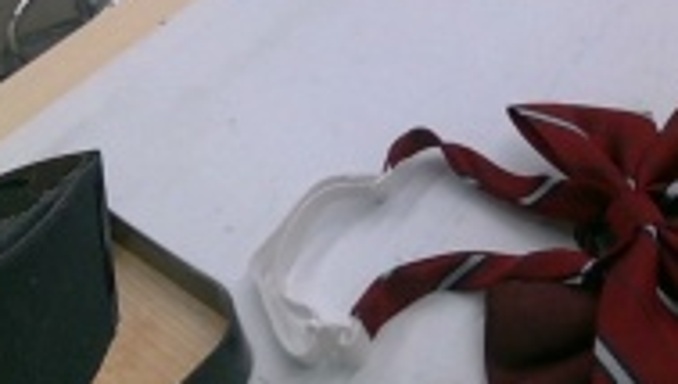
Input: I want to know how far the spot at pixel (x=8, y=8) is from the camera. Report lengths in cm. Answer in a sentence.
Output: From the viewpoint of this photo, the spot at pixel (x=8, y=8) is 168.4 cm away.
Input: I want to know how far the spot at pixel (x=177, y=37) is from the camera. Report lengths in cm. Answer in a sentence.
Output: From the viewpoint of this photo, the spot at pixel (x=177, y=37) is 40.7 cm away.
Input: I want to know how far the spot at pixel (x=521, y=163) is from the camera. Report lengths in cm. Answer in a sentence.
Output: From the viewpoint of this photo, the spot at pixel (x=521, y=163) is 31.1 cm away.
